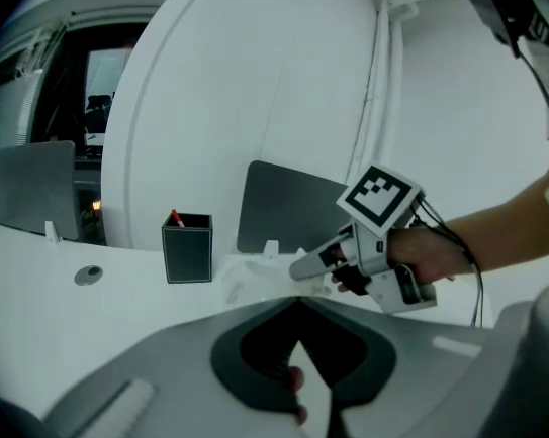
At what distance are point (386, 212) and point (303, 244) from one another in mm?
334

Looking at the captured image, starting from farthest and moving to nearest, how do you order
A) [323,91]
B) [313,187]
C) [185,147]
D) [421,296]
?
[323,91]
[185,147]
[313,187]
[421,296]

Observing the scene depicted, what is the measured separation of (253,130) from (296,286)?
21.47 inches

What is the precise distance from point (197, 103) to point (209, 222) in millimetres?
440

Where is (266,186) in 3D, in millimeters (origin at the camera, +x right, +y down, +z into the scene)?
(-19, -76, 350)

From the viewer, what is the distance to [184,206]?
0.521 m

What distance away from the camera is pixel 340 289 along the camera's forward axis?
0.721 feet

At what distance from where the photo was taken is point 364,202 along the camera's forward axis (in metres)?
0.140

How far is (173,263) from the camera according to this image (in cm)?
24.7

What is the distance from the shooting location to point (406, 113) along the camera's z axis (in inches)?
24.42

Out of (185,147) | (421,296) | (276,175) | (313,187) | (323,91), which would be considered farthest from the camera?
(323,91)

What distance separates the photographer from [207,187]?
533mm

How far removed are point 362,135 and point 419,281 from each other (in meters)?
0.814

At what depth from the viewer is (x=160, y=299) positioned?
217mm

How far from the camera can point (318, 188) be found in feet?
1.303

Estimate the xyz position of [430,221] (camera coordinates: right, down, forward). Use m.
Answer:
(0.804, 0.011, 0.562)

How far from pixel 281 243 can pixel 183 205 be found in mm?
382

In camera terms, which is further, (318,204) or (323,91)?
(323,91)

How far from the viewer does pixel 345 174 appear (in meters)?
0.749

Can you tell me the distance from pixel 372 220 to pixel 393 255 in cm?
4.4

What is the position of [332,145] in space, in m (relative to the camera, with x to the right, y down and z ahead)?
(0.273, -0.359, 0.667)

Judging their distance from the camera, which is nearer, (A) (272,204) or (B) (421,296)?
(B) (421,296)

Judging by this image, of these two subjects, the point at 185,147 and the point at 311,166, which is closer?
the point at 185,147
